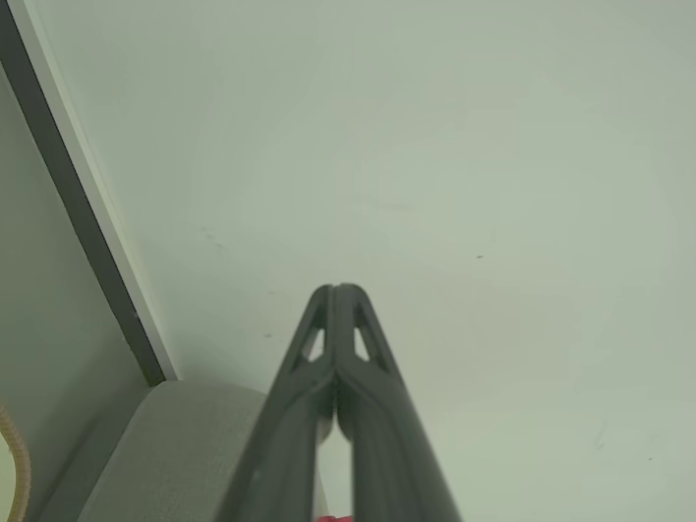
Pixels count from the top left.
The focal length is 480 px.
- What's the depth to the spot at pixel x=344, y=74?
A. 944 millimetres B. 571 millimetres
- B
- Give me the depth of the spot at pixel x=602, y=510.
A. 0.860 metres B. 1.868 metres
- A
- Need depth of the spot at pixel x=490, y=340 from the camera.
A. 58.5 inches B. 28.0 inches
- B
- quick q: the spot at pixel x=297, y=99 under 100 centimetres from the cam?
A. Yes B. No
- A
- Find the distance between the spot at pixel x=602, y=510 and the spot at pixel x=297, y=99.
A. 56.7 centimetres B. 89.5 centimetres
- B
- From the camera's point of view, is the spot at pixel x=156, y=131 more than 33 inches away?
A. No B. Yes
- A
